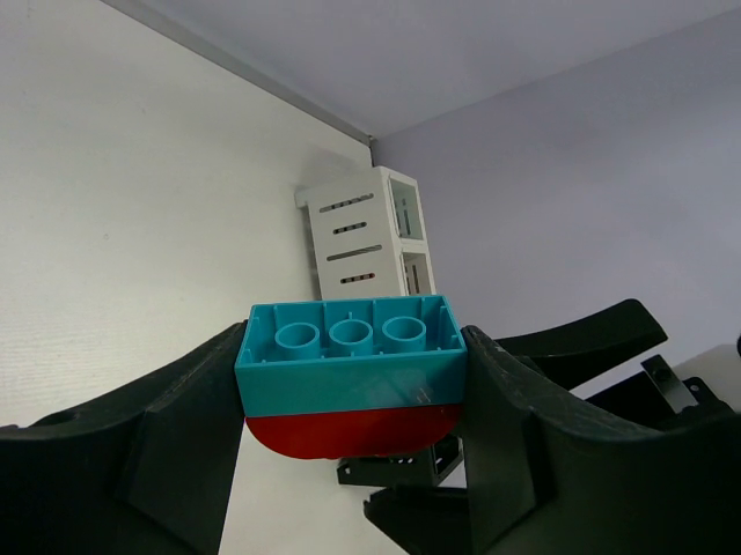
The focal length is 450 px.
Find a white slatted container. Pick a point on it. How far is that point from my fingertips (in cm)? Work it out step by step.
Where the fingertips would meet: pixel (349, 336), depth ≈ 14.9 cm
White slatted container: pixel (371, 237), depth ≈ 53.1 cm
Ahead = object depth - fingertip depth = 53.1 - 14.9 = 38.2 cm
Right of the fingertips ≈ 1.1 cm
Down from the fingertips ≈ -7.2 cm
Distance = √(ahead² + right² + down²) = √(38.2² + 1.1² + (-7.2)²) = 38.9 cm
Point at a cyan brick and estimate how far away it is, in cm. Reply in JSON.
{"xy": [347, 353], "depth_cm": 12.4}
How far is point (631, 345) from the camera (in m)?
0.178
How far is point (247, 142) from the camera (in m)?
0.524
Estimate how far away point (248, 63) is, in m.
0.562
